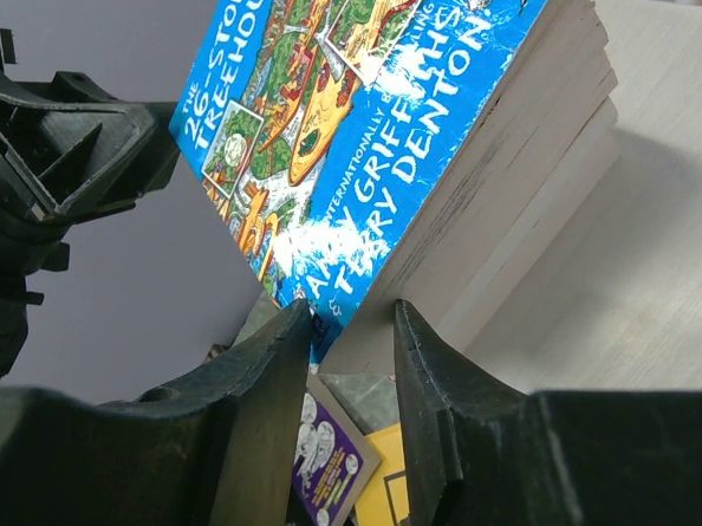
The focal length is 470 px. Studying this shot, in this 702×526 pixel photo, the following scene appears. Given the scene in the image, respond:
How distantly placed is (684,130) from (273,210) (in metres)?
0.16

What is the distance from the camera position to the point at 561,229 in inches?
7.48

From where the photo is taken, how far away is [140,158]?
293 millimetres

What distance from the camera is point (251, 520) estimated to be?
0.274 ft

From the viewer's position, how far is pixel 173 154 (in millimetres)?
293

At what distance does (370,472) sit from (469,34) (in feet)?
1.84

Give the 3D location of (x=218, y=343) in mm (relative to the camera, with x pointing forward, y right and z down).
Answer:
(913, -258, 156)

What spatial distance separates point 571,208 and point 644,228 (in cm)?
2.7

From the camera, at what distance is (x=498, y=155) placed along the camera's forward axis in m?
0.13

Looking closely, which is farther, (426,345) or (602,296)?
(602,296)

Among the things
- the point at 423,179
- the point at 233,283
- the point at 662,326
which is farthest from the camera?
the point at 233,283

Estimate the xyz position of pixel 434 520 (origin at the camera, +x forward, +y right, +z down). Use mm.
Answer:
(71, 13, 40)

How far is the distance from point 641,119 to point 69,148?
29.2 cm

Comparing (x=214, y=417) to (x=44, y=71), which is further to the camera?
(x=44, y=71)

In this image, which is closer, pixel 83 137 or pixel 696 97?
pixel 696 97

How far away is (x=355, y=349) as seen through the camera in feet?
0.48

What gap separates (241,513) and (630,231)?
16.5 centimetres

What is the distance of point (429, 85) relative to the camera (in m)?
0.13

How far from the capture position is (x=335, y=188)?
150mm

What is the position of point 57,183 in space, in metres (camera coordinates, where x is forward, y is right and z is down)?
(0.270, -0.169, -0.046)

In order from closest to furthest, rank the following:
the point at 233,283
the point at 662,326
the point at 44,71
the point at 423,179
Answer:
the point at 423,179
the point at 662,326
the point at 44,71
the point at 233,283

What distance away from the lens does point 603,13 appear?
0.20 m

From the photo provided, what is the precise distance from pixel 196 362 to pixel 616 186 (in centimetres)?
85.5
